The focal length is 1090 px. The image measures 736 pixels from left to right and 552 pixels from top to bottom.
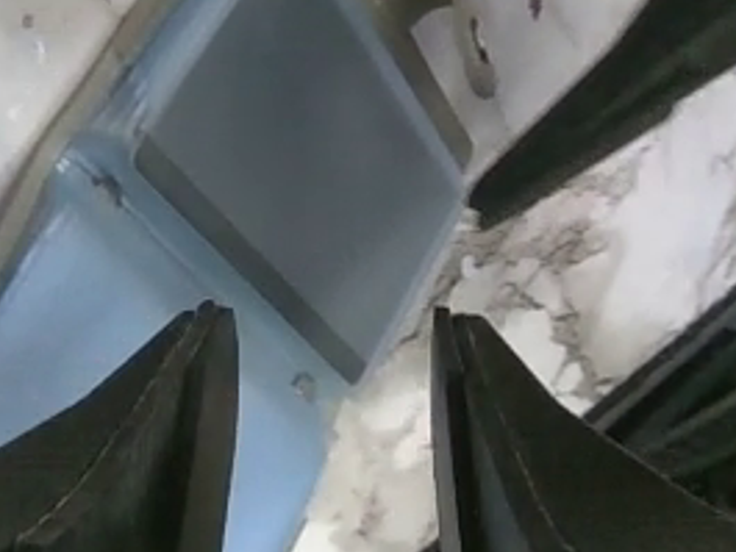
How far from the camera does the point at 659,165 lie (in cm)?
38.6

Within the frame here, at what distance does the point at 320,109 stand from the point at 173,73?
4.0cm

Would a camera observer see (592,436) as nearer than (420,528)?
Yes

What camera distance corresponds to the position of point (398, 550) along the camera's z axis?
0.953 feet

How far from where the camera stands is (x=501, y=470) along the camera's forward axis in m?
0.091

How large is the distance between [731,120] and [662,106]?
0.834 feet

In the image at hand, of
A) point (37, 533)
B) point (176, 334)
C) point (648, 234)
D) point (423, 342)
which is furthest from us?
point (648, 234)

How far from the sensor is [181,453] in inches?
4.68

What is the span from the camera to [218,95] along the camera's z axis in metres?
0.191

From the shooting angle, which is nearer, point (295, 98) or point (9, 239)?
point (9, 239)

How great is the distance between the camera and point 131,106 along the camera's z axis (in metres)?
0.178

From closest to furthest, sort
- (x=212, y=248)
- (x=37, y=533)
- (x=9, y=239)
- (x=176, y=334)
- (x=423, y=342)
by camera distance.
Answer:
1. (x=37, y=533)
2. (x=176, y=334)
3. (x=9, y=239)
4. (x=212, y=248)
5. (x=423, y=342)

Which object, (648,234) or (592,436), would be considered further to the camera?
(648,234)

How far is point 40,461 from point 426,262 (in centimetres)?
16.7

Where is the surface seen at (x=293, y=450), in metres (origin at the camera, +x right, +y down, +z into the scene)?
(-0.016, 0.036, 0.230)

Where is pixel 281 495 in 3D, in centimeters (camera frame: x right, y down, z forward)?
(-1.8, 4.5, 23.0)

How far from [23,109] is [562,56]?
184 millimetres

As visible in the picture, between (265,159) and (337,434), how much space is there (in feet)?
0.267

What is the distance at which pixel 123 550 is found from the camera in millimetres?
94

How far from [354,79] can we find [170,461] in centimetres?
12.4

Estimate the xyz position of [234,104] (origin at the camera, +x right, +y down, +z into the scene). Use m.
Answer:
(-0.024, -0.031, 0.194)

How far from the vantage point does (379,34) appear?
229mm

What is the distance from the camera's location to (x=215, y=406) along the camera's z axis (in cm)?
14.0
